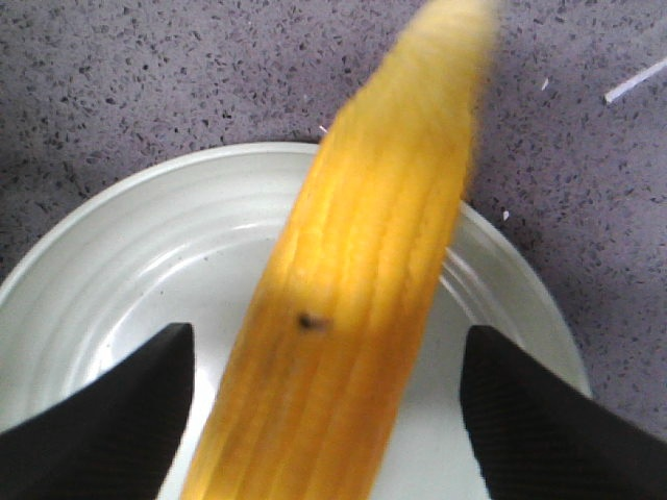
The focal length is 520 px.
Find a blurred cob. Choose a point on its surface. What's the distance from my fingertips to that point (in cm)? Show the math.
Where the fingertips would meet: pixel (334, 362), depth ≈ 12.0 cm
Blurred cob: pixel (365, 292), depth ≈ 13.8 cm
Ahead = object depth - fingertip depth = 13.8 - 12.0 = 1.8 cm
Right of the fingertips ≈ 0.8 cm
Down from the fingertips ≈ -1.4 cm
Total distance = √(ahead² + right² + down²) = √(1.8² + 0.8² + (-1.4)²) = 2.4 cm
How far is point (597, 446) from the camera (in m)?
0.07
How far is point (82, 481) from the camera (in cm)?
6.8
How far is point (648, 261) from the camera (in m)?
0.20
